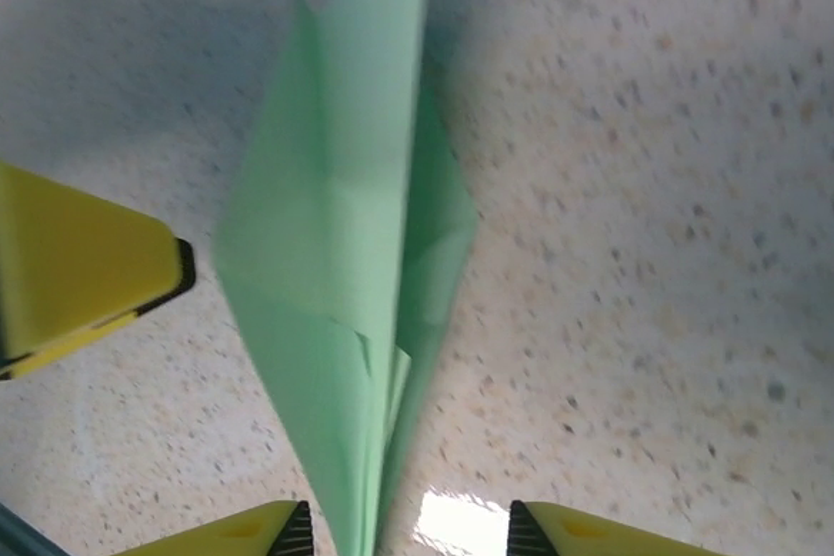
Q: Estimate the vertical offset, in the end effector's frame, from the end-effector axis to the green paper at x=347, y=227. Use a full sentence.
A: Seen from the wrist camera, the green paper sits off the gripper axis vertically, at 1.7 centimetres up.
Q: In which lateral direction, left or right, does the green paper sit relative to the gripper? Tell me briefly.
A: Measured against the claw, the green paper lies left.
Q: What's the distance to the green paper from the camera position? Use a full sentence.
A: The z-distance from the camera to the green paper is 18.8 centimetres.
